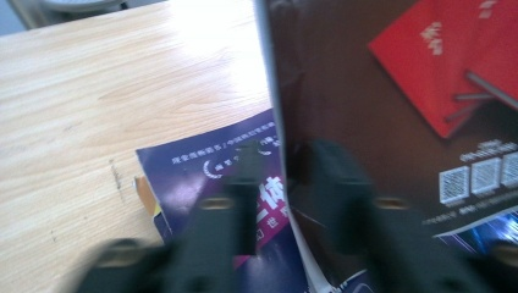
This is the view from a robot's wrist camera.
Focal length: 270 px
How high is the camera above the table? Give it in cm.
It's 16 cm up.
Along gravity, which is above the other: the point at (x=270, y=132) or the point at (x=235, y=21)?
It's the point at (x=270, y=132).
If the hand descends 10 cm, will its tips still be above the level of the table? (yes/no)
No
